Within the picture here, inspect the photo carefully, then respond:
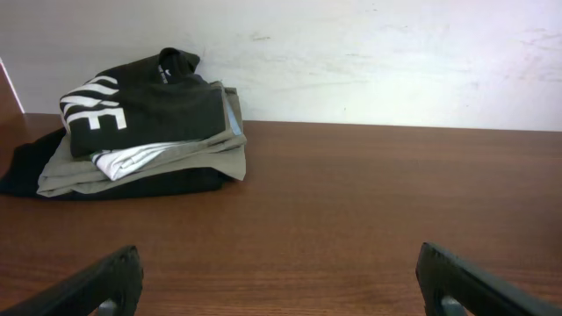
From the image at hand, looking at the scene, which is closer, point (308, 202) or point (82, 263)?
point (82, 263)

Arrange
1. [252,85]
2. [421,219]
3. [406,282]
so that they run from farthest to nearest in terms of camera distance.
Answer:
1. [252,85]
2. [421,219]
3. [406,282]

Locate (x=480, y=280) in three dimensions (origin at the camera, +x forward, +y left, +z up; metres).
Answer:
(0.067, -0.048, -0.029)

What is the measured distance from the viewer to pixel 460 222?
1.208ft

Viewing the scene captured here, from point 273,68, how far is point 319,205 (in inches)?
12.47

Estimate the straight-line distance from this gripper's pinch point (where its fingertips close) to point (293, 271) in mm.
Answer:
216

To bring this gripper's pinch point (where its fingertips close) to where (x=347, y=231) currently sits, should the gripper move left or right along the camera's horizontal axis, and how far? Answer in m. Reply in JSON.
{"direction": "right", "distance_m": 0.080}

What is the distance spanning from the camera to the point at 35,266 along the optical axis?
0.943 ft

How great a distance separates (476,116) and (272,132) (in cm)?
45.2

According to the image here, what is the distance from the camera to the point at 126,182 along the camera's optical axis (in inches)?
14.67

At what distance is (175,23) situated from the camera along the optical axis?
20.98 inches

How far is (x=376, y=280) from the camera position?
289 millimetres

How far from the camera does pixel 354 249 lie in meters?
0.324

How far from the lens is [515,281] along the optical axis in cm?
29.4

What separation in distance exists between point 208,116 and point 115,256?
367mm

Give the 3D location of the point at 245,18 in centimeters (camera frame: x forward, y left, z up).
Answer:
(52.9, 6.9, 26.1)

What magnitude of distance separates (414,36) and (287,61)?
24.7cm

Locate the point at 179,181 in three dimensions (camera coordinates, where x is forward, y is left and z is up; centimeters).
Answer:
(38.4, 13.8, -3.0)

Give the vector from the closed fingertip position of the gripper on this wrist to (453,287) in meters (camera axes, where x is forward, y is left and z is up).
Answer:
(-0.019, -0.047, -0.001)

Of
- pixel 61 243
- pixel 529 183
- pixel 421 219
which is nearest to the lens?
pixel 61 243

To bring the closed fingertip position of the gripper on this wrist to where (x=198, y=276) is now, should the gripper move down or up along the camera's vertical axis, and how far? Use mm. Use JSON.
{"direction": "down", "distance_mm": 84}

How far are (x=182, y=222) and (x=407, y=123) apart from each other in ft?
1.691

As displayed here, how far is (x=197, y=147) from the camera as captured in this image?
0.417 metres

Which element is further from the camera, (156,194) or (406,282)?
(156,194)

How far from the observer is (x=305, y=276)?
29.0 centimetres

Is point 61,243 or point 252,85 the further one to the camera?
point 252,85

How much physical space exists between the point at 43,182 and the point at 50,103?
0.363m
